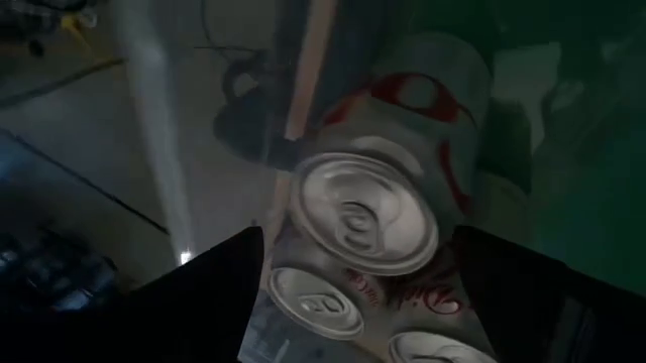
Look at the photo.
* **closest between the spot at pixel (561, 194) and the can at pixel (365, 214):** The can at pixel (365, 214)
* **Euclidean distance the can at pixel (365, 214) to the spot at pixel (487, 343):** 6.8 cm
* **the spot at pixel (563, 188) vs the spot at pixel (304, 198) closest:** The spot at pixel (304, 198)
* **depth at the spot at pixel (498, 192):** 18.4 cm
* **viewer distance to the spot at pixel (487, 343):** 12.2 cm
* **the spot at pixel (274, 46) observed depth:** 22.6 cm
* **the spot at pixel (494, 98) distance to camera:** 18.4 cm
